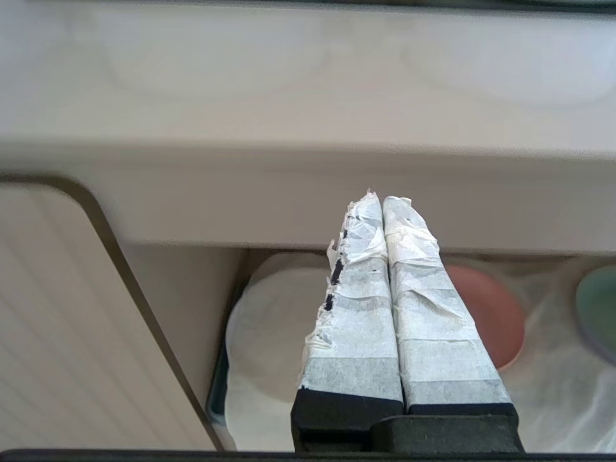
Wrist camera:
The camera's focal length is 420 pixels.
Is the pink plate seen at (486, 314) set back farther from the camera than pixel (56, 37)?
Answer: Yes
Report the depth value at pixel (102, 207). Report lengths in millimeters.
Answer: The range from the camera to pixel (102, 207) is 329 mm.
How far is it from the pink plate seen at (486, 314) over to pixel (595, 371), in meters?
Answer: The Euclidean distance from the pink plate seen at (486, 314) to pixel (595, 371) measures 0.174 m.
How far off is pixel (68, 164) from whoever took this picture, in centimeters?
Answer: The z-distance from the camera to pixel (68, 164) is 29.5 cm.
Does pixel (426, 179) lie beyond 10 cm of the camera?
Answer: Yes
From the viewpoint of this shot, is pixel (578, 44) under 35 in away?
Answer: Yes
